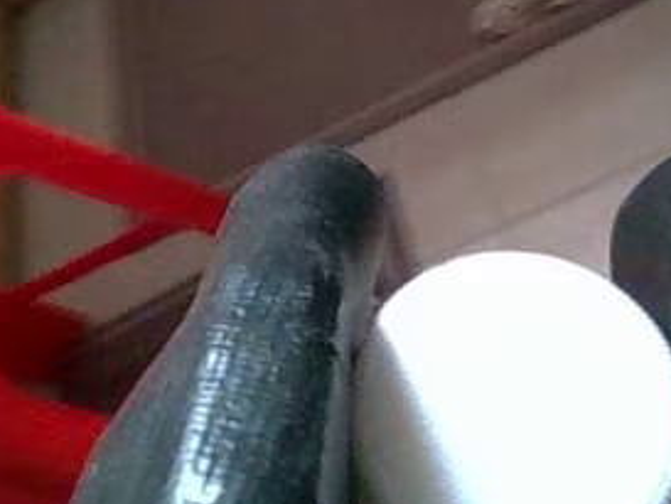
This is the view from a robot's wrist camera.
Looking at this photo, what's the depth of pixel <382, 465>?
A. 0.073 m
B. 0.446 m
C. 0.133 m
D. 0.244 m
A
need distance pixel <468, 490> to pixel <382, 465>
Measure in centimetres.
0.6 cm
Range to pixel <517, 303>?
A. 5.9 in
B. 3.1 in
B
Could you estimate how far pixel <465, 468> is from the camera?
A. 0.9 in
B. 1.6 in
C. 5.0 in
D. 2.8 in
D
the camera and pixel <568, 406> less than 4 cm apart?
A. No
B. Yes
A
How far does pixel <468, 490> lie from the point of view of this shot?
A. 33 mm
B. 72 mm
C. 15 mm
B
